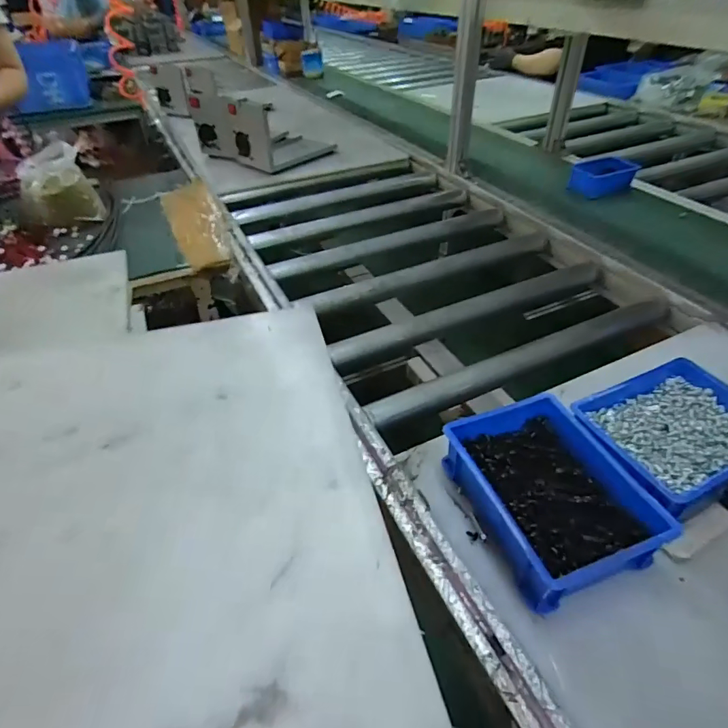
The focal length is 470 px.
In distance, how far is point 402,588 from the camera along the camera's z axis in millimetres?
356

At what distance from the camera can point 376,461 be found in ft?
1.84

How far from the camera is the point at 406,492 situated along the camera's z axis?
1.730 ft

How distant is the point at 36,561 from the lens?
1.292 feet

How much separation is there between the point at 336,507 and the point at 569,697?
0.25m

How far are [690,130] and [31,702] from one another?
6.333ft

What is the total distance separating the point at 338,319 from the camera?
43.32 inches

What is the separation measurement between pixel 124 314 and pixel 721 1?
5.852 ft

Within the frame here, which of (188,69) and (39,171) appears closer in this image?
(39,171)

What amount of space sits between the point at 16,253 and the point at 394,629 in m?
1.12

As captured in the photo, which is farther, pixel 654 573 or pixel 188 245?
pixel 188 245

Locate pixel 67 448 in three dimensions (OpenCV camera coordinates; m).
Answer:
(-0.306, 0.087, 0.481)

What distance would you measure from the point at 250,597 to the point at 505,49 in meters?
2.48

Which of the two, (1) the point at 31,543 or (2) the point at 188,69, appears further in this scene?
(2) the point at 188,69

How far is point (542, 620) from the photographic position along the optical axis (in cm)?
42.9

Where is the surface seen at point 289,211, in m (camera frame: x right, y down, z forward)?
(-0.196, -0.401, 1.226)

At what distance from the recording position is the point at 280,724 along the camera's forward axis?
296mm

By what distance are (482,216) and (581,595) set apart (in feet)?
2.73

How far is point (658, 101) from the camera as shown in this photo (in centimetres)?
163.1

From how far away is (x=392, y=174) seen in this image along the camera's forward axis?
4.420 ft

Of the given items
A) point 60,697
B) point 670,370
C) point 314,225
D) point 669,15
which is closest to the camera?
point 60,697

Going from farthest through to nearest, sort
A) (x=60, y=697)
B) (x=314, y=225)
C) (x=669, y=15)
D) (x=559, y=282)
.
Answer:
(x=669, y=15) > (x=314, y=225) > (x=559, y=282) > (x=60, y=697)

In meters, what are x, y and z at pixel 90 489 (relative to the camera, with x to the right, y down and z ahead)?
(-0.261, 0.120, 0.446)
